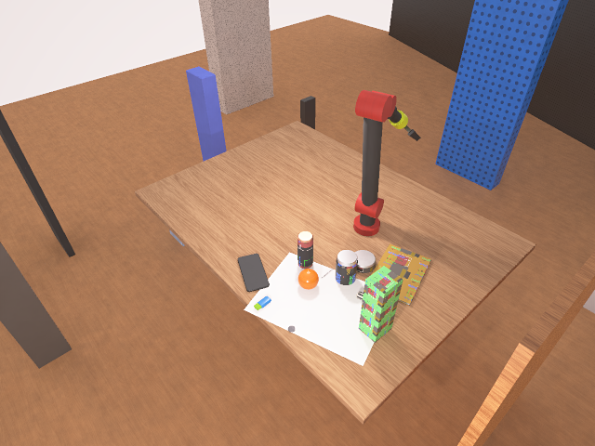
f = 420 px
Input: the depth at the phone seen at column 253, row 272? Use a full sentence.
Output: In camera coordinates, the phone seen at column 253, row 272 has a depth of 141 centimeters.
Input: Compute the depth of the box seen at column 379, row 303 in camera coordinates. Use a full sentence.
Output: The camera is separated from the box seen at column 379, row 303 by 109 centimeters.
Input: what is distance of point column 360, row 251 to the camera
Use a full sentence.
Output: Along the camera's viewing axis, point column 360, row 251 is 144 centimeters out.
Input: Let me check the distance from the can seen at column 305, row 250 to the box seen at column 379, row 303. Use a full sentence.
Output: As the crow flies, the can seen at column 305, row 250 to the box seen at column 379, row 303 is 35 centimeters.
